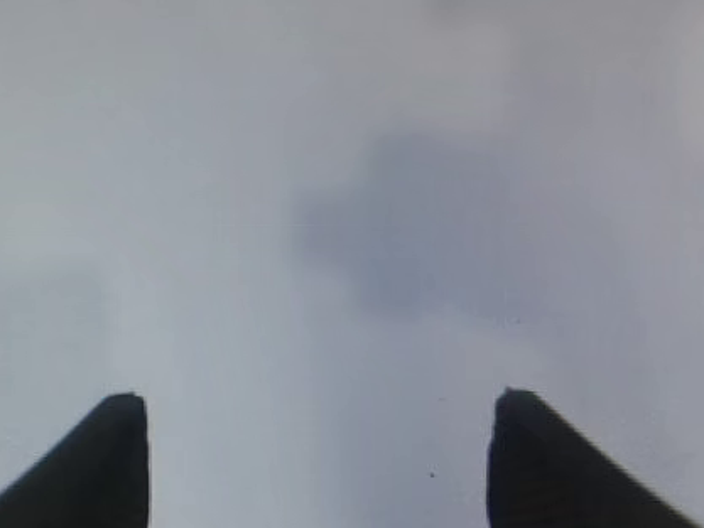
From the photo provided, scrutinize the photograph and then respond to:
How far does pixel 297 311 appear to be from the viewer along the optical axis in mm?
288

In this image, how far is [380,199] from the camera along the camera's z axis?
0.298 meters

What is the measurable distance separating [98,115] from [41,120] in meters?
0.020

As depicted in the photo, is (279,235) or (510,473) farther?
(279,235)

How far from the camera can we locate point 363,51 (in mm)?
306

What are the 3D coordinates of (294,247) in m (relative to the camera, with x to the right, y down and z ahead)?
(-0.020, -0.006, 0.292)

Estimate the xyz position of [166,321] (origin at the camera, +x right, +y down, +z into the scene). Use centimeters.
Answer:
(-6.4, 2.0, 28.3)

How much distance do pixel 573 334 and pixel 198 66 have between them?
0.164 m

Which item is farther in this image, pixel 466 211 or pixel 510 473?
pixel 466 211

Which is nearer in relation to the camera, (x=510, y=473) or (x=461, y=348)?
(x=510, y=473)

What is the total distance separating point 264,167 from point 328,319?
0.059 meters

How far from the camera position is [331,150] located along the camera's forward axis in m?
0.298

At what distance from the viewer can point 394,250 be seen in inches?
11.61

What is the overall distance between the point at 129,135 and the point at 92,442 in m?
0.210

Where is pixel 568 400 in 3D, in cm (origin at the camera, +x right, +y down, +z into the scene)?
(7.4, 4.7, 29.3)

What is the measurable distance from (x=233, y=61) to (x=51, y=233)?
90 millimetres

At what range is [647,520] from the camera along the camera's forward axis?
8.7cm

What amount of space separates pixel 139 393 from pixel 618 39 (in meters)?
0.217

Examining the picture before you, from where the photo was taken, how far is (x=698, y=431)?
29.6cm

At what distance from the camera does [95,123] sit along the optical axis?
29.1 cm

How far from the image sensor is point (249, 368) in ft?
0.930
